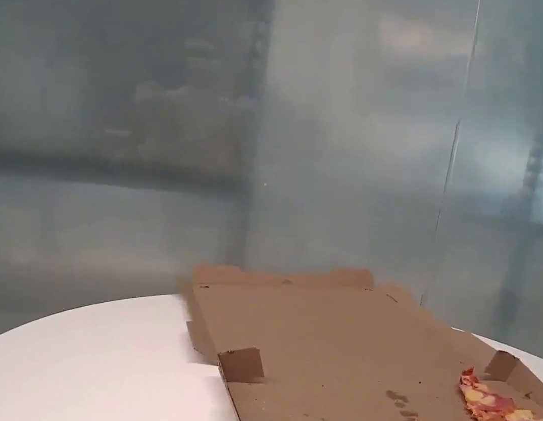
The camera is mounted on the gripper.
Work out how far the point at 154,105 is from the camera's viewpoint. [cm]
96.8 centimetres.
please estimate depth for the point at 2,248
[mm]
929 millimetres.
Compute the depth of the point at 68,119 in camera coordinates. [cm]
93.4 centimetres.
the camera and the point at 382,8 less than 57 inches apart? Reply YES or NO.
YES.
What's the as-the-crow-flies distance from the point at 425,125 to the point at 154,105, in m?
0.574 metres.
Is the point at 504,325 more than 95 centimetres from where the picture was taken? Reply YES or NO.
YES.
